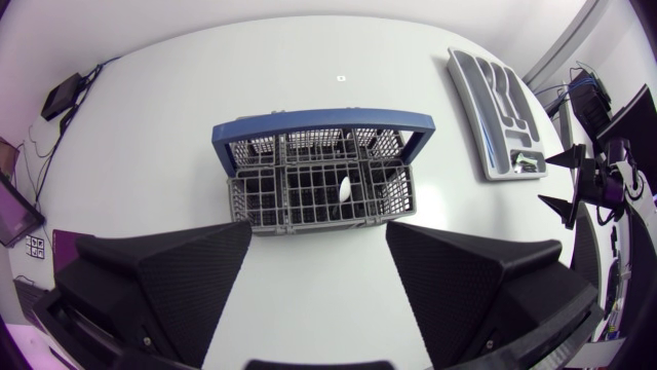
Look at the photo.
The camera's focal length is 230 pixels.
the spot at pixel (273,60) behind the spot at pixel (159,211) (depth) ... 14 centimeters.
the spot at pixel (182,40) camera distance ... 52 centimeters.
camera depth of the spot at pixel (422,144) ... 23 centimeters.
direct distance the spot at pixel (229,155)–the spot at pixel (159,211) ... 26 centimeters.
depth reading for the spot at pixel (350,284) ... 34 centimeters.
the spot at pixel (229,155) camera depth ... 22 centimeters.
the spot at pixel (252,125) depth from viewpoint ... 18 centimeters.
